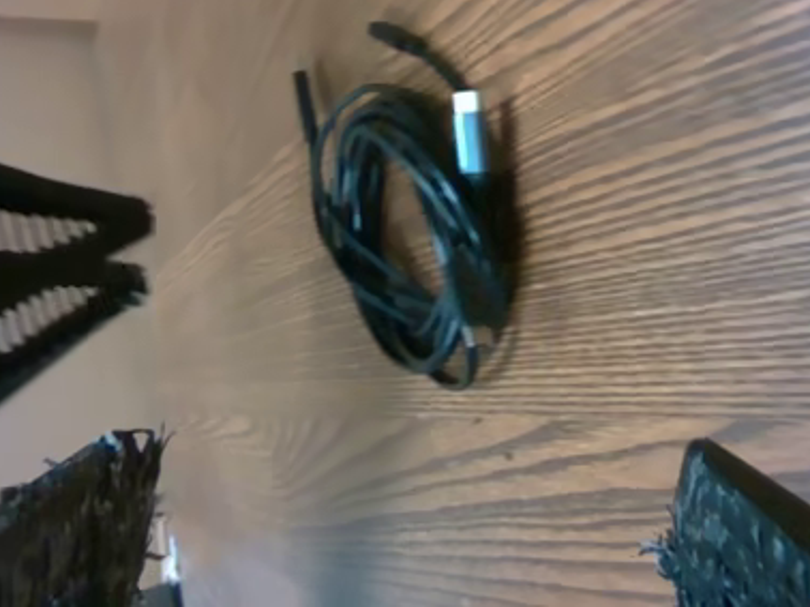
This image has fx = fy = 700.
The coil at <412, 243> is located 22.0 cm from the end effector's fingertips.
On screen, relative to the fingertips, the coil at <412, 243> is higher.
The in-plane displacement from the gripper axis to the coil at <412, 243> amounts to 0.7 cm left and 6.9 cm down.
